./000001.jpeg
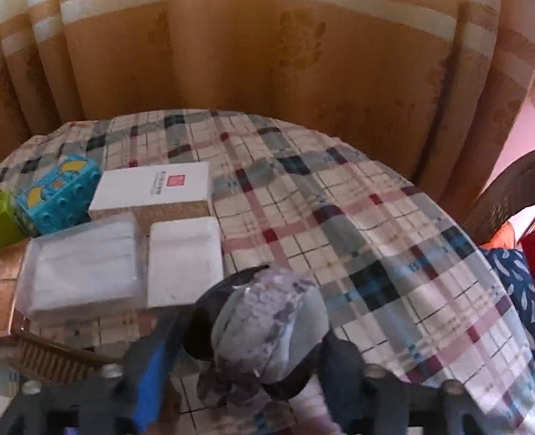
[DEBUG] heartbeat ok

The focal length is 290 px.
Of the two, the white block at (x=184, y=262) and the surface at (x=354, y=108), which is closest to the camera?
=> white block at (x=184, y=262)
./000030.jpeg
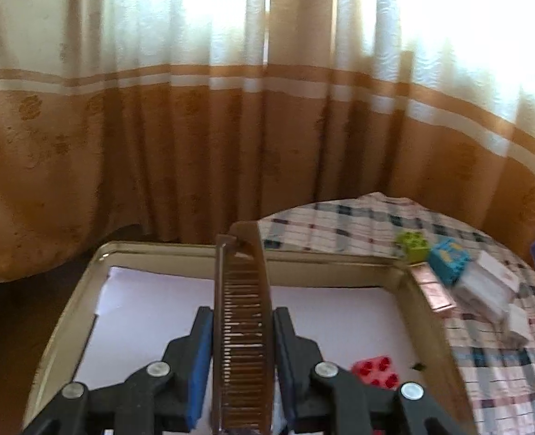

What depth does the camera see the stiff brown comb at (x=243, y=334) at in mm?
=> 104
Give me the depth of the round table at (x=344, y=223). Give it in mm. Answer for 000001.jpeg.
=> 170
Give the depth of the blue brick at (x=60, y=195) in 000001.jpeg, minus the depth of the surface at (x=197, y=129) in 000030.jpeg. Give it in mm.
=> -618
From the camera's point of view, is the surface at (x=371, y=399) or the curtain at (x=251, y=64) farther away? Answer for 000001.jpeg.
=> curtain at (x=251, y=64)
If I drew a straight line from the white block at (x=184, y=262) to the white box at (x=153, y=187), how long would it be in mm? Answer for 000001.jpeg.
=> 58
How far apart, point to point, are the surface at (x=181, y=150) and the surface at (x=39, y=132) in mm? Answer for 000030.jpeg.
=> 480
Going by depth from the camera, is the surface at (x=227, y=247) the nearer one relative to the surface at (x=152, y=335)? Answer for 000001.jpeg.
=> nope
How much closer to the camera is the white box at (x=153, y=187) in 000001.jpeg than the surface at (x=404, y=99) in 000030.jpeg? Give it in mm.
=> 293
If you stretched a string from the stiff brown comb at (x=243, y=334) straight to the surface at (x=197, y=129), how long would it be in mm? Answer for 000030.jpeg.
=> 756
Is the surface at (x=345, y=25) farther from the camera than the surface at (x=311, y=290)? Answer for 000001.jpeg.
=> yep
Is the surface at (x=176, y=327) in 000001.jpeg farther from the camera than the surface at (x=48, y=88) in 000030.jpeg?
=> nope
